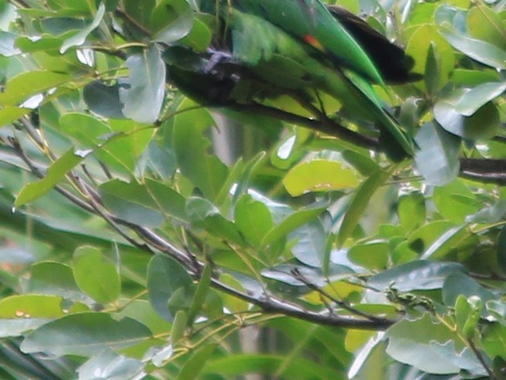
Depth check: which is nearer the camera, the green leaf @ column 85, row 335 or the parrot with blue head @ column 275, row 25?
the green leaf
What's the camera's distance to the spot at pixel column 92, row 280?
around 132cm
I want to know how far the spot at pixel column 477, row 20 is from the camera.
around 132cm
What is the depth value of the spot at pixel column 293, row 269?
around 138cm
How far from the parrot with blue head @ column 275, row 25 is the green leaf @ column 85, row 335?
around 39cm
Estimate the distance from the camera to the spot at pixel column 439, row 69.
around 134cm
